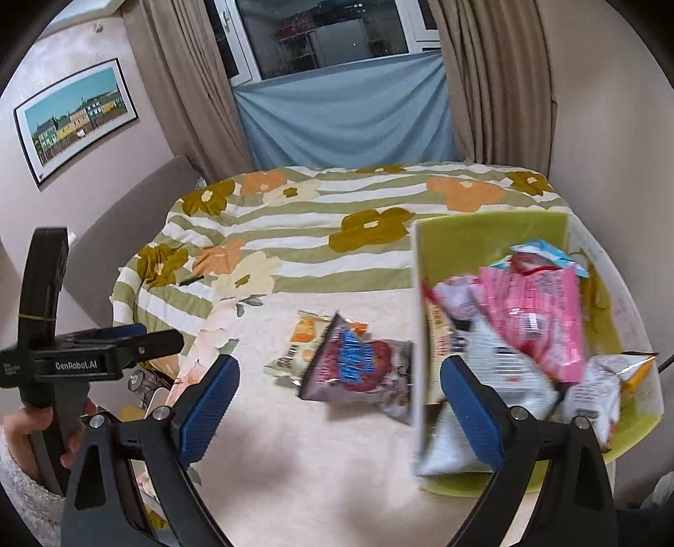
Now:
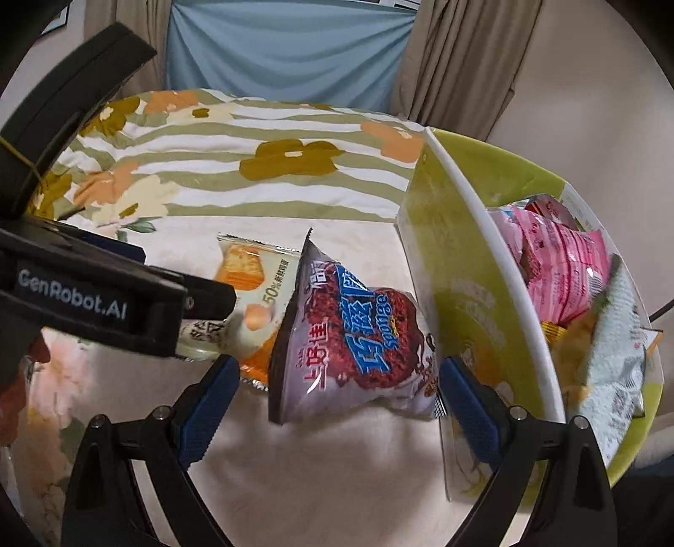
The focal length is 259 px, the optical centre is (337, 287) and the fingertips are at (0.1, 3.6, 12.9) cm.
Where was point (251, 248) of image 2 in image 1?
[310, 319]
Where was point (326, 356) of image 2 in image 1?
[327, 372]
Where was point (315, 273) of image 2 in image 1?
[334, 334]
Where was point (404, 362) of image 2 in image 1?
[373, 379]
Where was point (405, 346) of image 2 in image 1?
[378, 372]
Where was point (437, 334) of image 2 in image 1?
[424, 366]
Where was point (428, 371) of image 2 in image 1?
[394, 388]
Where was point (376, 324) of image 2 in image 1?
[362, 359]
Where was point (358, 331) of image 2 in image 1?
[348, 362]
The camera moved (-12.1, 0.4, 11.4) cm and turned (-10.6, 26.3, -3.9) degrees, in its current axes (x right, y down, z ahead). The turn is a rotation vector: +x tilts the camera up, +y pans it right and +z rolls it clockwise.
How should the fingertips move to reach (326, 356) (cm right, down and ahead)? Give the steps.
Same point in image 1: (327, 372)
Lens distortion: small
Without the rotation = (327, 372) rotated by (10.6, -26.3, 3.9) degrees = (195, 323)
Disparity in x = 195 - 326 = -131 px
Pixels from centre = 195 - 337 = -142 px
Depth = (focal length * move right - pixels from centre * move ahead) / disparity = (259 * (-12.1) - (-142) * 11.4) / (-131) = (-3133.9 - (-1618.8)) / (-131) = -1515.1 / (-131) = 11.6 cm
Right of the camera = (x - centre x) * depth / focal length = (326 - 337) * 11.6 / 259 = -0.5 cm
Down from the camera = (y - centre y) * depth / focal length = (356 - 287) * 11.6 / 259 = 3.1 cm
From the fingertips = (right, down, depth) - fingertips = (-0.5, 3.1, 11.6) - (0.1, 3.6, 12.9) = (-0.6, -0.5, -1.3) cm
Between the fingers? yes
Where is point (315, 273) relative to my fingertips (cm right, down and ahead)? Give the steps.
Same point in image 1: (334, 334)
Lens distortion: small
Without the rotation = (334, 334) rotated by (10.6, -26.3, 3.9) degrees = (204, 283)
Disparity in x = 204 - 315 = -111 px
Pixels from centre = 204 - 337 = -133 px
Depth = (focal length * move right - pixels from centre * move ahead) / disparity = (259 * (-12.1) - (-133) * 11.4) / (-111) = (-3133.9 - (-1516.2)) / (-111) = -1617.7 / (-111) = 14.6 cm
Right of the camera = (x - centre x) * depth / focal length = (315 - 337) * 14.6 / 259 = -1.2 cm
Down from the camera = (y - centre y) * depth / focal length = (273 - 287) * 14.6 / 259 = -0.8 cm
From the fingertips = (right, down, depth) - fingertips = (-1.2, -0.8, 14.6) - (0.1, 3.6, 12.9) = (-1.3, -4.4, 1.7) cm
Between the fingers? no
